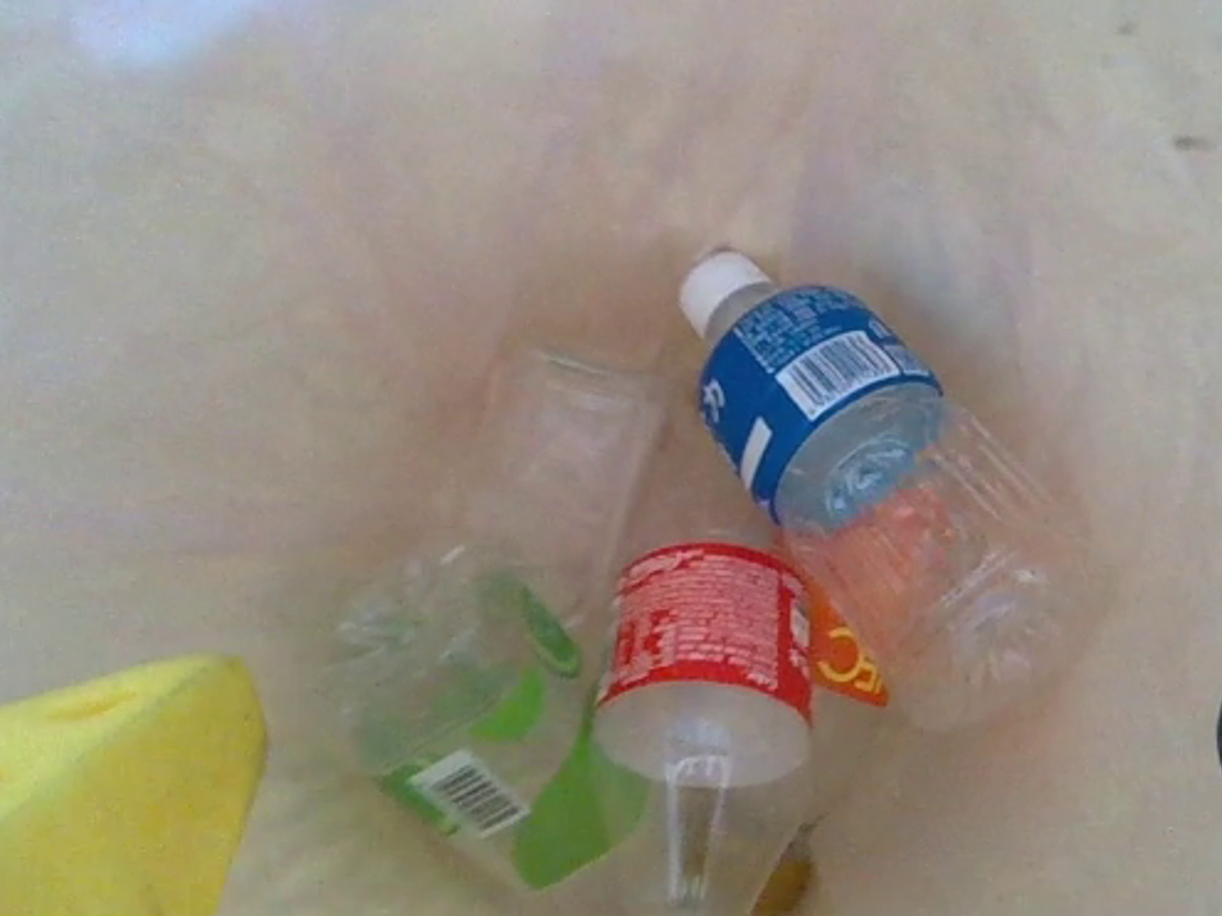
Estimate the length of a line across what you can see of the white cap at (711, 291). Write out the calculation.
True size ~ 2.9 cm
Endpoints: (685, 313), (750, 260)
Apparent size = sqrt((750 - 685)**2 + (313 - 260)**2) = 84 px
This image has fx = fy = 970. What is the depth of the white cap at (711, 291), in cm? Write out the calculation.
Depth = focal length * true size / apparent size = 970 * 2.9 / 84 = 33.5 cm
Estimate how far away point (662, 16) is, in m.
0.21
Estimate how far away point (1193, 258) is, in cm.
18.7
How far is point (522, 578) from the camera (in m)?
0.30
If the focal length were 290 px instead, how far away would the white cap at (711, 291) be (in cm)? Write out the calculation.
Depth = focal length * true size / apparent size = 290 * 2.9 / 84 = 10.0 cm
